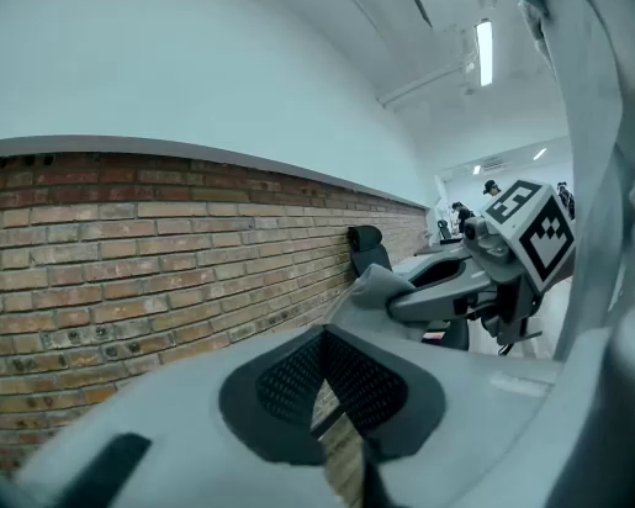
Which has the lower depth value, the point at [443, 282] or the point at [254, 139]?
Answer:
That would be the point at [443, 282].
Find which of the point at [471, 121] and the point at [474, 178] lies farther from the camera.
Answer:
The point at [474, 178] is further away.
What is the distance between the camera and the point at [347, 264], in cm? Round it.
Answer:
118 centimeters from the camera.
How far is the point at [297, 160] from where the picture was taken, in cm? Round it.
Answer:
76 centimeters from the camera.
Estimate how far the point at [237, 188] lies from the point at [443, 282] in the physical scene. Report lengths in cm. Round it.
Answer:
It comes to 76 centimeters.
